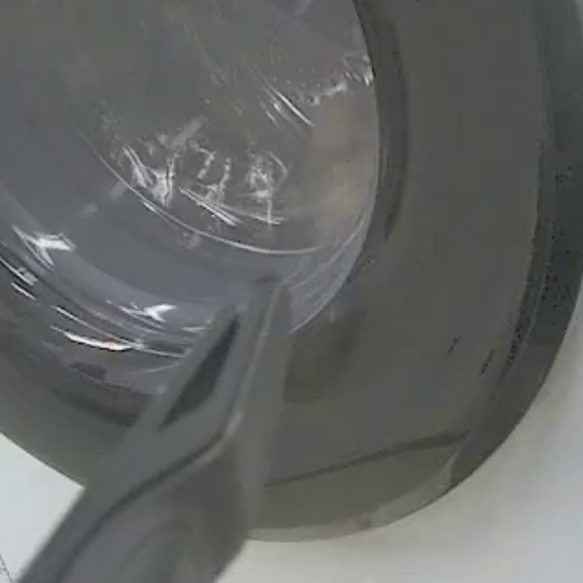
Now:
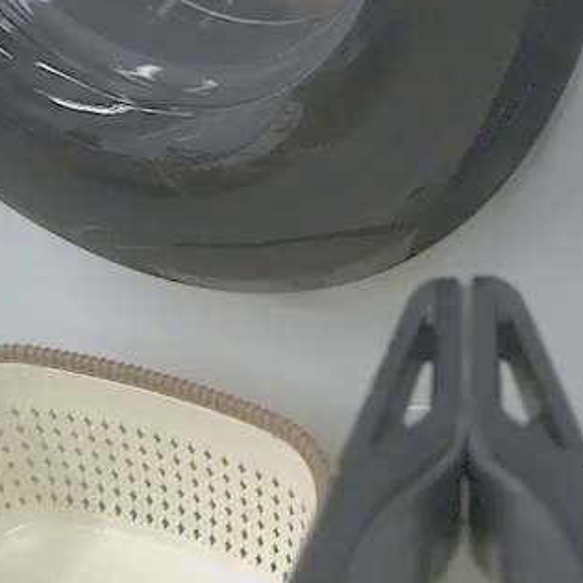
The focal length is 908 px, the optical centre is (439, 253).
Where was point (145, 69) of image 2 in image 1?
[157, 309]
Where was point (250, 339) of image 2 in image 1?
out of view
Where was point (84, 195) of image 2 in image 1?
[106, 447]
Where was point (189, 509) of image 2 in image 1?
out of view
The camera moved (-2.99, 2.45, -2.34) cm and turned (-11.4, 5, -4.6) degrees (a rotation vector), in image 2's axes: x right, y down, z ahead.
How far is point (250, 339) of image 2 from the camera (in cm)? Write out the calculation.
Same point in image 1: out of view, so can't triangulate
Estimated depth: about 60.9 cm
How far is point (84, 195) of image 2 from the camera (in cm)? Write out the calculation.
Same point in image 1: (106, 447)
Lens distortion: small
With the camera's turn undone = (106, 447) rotated by (11.4, -5, 4.6) degrees = (13, 236)
Disparity in x = 13 - 84 = -71 px
Pixels from centre = 13 - 439 = -426 px
Depth = (focal length * move right - pixels from centre * move ahead) / disparity = (908 * (-2.99) - (-426) * (-2.34)) / (-71) = (-2714.92 - 996.84) / (-71) = -3711.76 / (-71) = 52.3 cm
